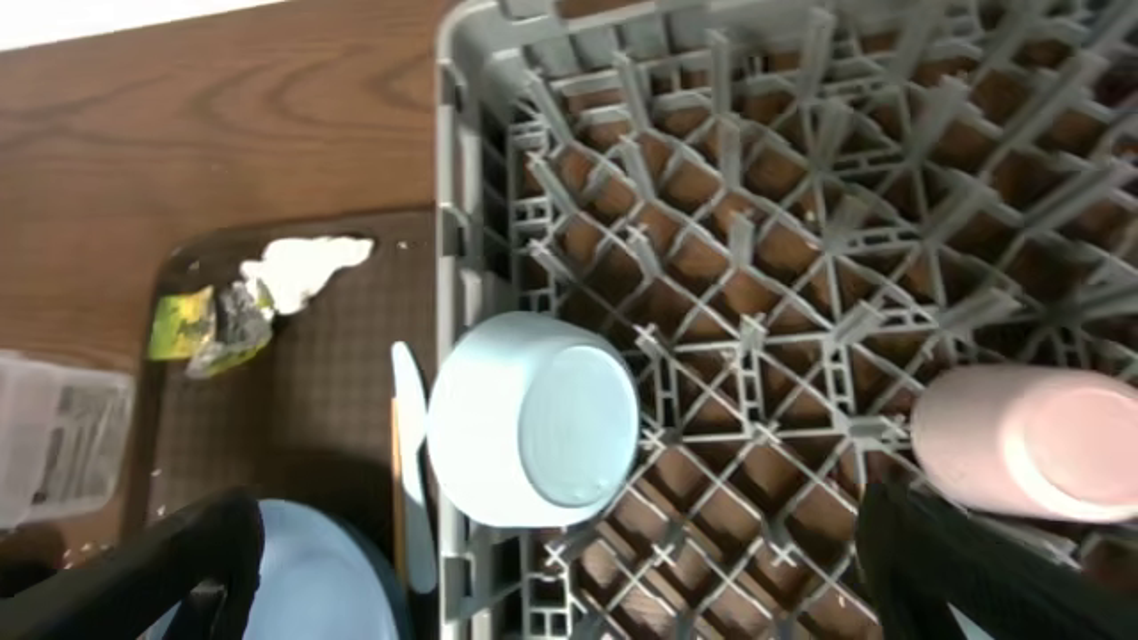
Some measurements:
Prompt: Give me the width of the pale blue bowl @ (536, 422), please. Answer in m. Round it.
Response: 0.11 m

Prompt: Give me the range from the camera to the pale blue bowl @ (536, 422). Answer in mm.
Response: 269 mm

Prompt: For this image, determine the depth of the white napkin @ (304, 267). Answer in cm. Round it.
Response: 44 cm

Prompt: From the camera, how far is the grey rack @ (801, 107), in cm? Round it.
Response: 37 cm

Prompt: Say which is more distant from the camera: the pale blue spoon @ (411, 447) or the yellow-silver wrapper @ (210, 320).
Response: The yellow-silver wrapper

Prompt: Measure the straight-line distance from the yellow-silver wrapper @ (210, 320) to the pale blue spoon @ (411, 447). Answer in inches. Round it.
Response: 8 in

